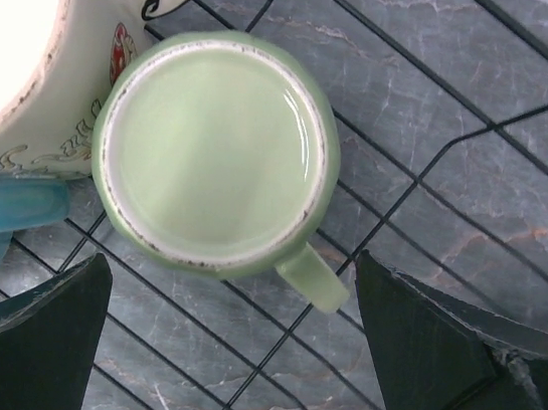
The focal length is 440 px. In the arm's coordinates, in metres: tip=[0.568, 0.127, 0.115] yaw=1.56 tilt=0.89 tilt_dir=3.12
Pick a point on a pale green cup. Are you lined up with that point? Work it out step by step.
Pale green cup: pixel (215, 138)
Going straight down, the gripper lands at: (231, 264)
Offset right in the picture: about -0.005 m
Offset up in the picture: about 0.040 m
Picture right, in the arm's axes = (cos(yaw), sin(yaw)) = (cos(1.56), sin(1.56)) = (0.011, 1.000)
Picture up, in the arm's axes = (-sin(yaw), cos(yaw)) = (-1.000, 0.011)
Move = offset right * picture right + offset up * picture up = -0.005 * (0.011, 1.000) + 0.040 * (-1.000, 0.011) = (-0.040, -0.005) m
Goal = tip + move = (0.568, 0.127) + (-0.040, -0.005) = (0.528, 0.122) m
Length of the move = sqrt((-0.040)^2 + (-0.005)^2) = 0.040 m
Lined up (within 0.02 m)? 0.040 >= 0.02, so no
